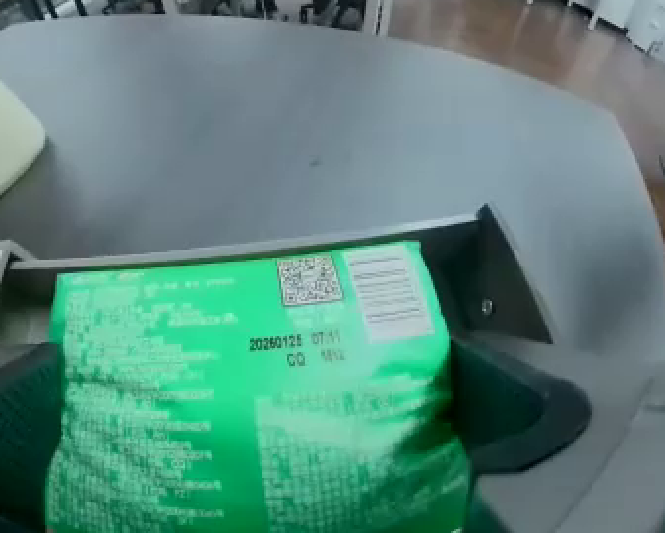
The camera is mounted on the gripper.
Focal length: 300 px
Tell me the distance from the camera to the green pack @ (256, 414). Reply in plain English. Its depth is about 0.097 metres.
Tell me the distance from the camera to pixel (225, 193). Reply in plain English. Its depth is about 0.178 metres.
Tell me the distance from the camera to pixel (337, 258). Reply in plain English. Its depth is about 0.112 metres.
